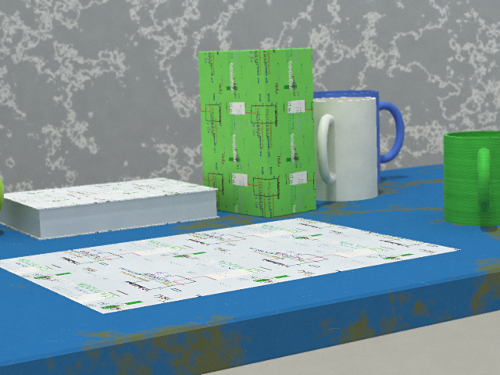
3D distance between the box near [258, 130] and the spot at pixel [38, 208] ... 8.5 in
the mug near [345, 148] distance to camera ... 41.8 in
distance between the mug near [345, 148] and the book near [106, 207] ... 10.5 in
